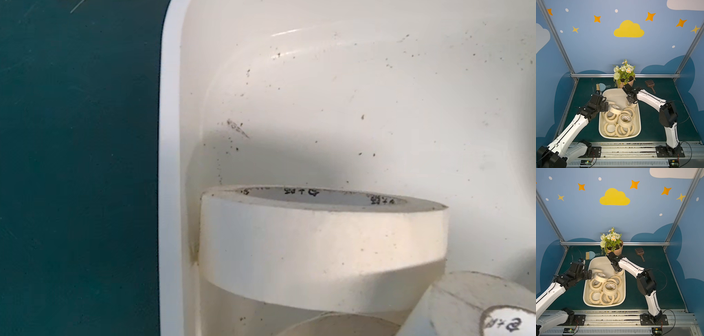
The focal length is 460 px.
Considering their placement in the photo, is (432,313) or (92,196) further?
(92,196)

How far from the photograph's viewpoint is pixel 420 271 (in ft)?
0.61

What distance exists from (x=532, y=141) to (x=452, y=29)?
8.6cm

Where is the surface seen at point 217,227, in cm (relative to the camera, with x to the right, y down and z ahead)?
(-2.3, 2.4, 19.3)

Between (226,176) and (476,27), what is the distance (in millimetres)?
198

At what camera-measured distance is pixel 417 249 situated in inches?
7.32

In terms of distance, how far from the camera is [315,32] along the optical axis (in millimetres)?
315

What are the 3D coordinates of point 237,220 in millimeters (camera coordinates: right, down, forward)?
(-13, 20, 185)

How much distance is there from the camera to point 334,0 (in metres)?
0.30

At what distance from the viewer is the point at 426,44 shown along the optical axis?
13.00 inches

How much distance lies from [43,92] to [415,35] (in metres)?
0.26

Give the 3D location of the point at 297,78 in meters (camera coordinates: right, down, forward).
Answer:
(0.018, -0.055, 0.312)

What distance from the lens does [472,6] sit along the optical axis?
323 mm

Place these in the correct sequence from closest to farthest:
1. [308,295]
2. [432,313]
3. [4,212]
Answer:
1. [432,313]
2. [308,295]
3. [4,212]

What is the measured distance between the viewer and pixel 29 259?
26.3cm

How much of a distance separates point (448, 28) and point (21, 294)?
320 mm

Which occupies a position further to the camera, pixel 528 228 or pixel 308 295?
pixel 528 228

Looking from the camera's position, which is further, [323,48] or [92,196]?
[323,48]

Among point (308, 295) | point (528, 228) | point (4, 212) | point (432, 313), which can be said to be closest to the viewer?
point (432, 313)

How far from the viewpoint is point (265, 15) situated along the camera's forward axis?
0.955 ft

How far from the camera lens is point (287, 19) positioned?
302mm
